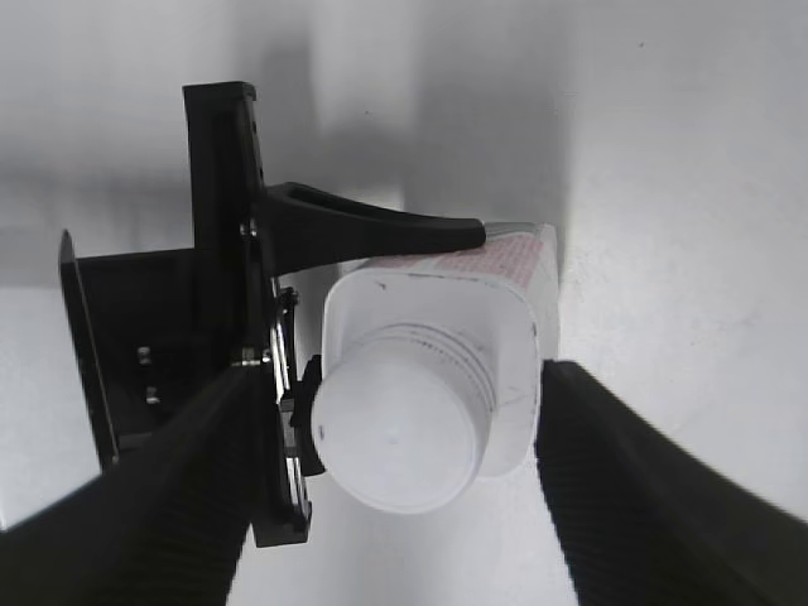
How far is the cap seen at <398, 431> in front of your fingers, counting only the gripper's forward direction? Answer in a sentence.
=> Measured along the approach axis, the fingertips are short of the cap seen at <398, 431> by 0.7 centimeters.
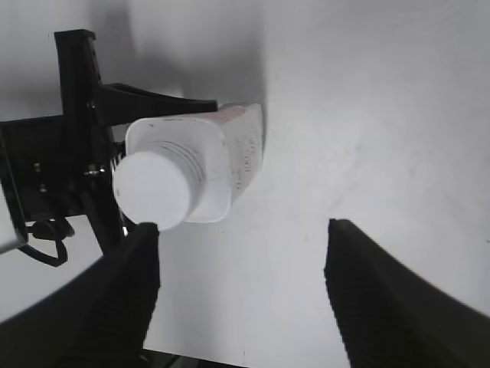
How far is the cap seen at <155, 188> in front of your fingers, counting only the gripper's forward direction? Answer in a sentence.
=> Measured along the approach axis, the fingertips are short of the cap seen at <155, 188> by 5.3 centimeters.
